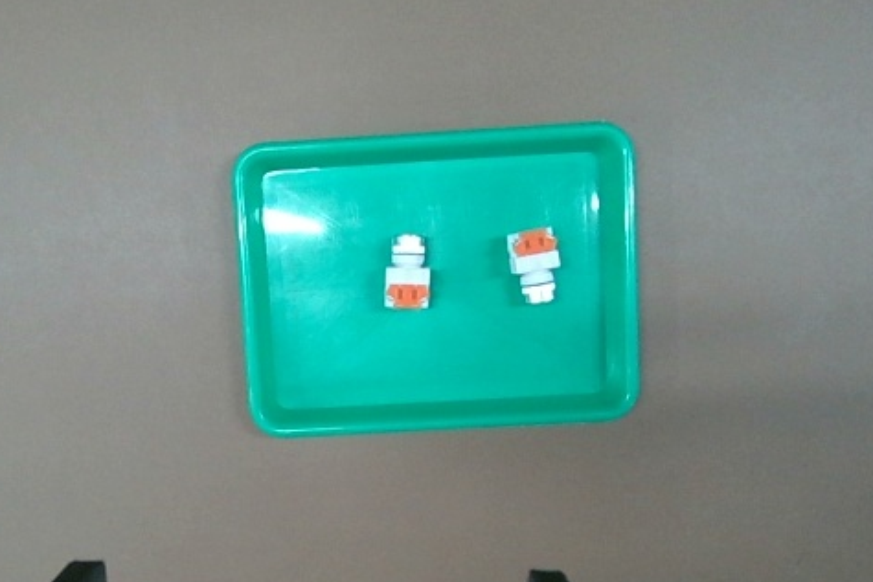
estimated width of the green tray at (339, 362) = 34 cm
